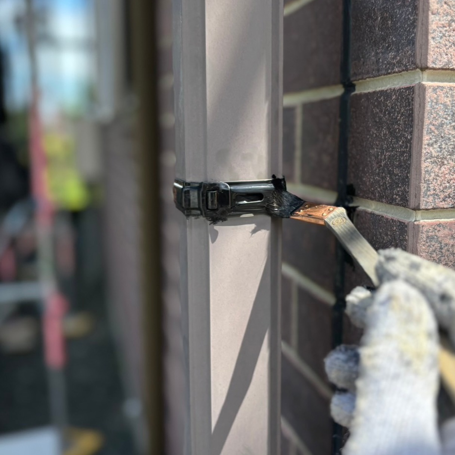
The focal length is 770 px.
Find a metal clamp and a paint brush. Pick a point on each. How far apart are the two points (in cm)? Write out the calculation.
Metal clamp: at (224, 197), depth ≈ 51.0 cm
Paint brush: at (329, 220), depth ≈ 48.9 cm
Gap in the image plane ≈ 7.0 cm
Depth gap = 51.0 − 48.9 = 2.1 cm
Straight-line distance = √(gap in the image plane² + depth gap²) = √(7.0² + 2.1²) = 7.3 cm
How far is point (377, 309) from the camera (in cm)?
40.5
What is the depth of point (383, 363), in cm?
39.6
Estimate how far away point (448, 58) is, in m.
0.48
